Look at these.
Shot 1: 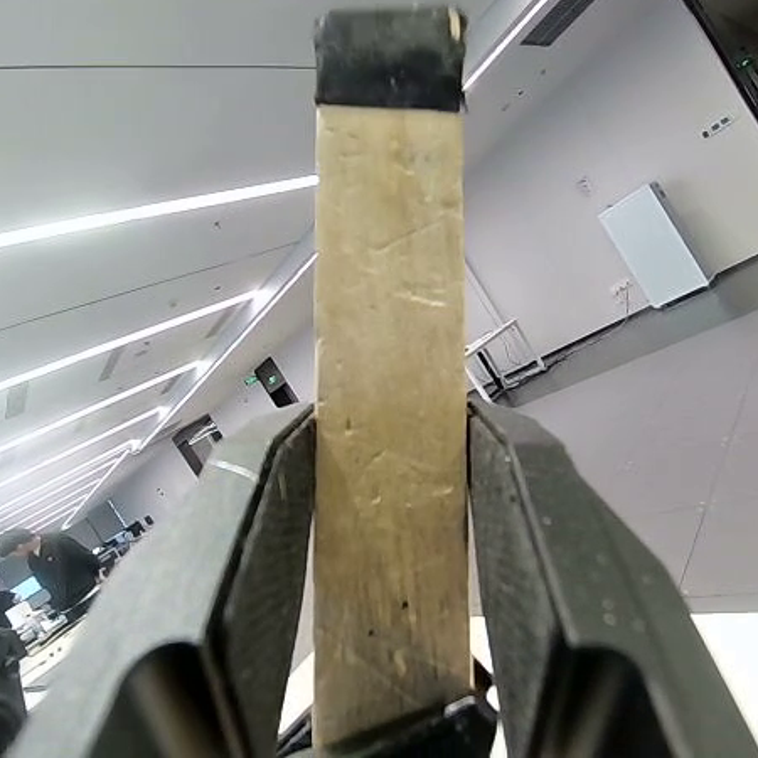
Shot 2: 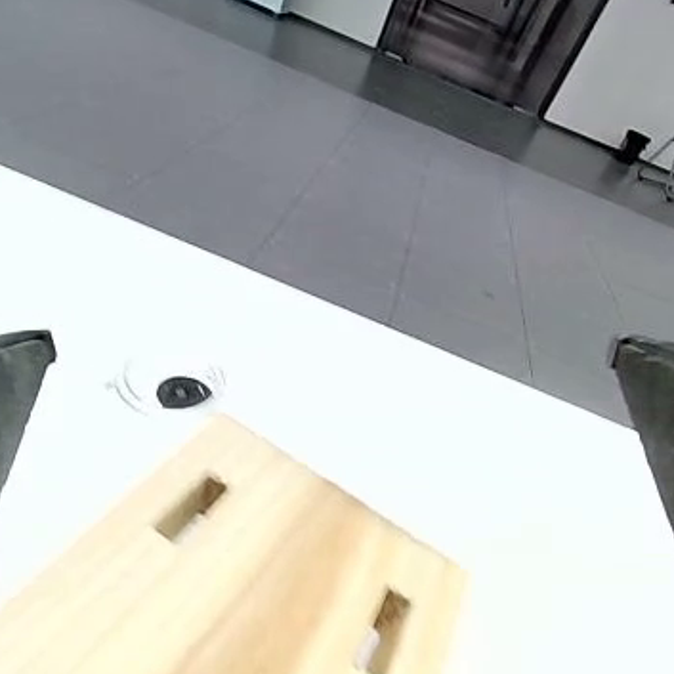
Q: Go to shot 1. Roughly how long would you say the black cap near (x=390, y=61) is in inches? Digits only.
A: 1.1
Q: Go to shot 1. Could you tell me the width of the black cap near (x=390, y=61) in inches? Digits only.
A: 0.7
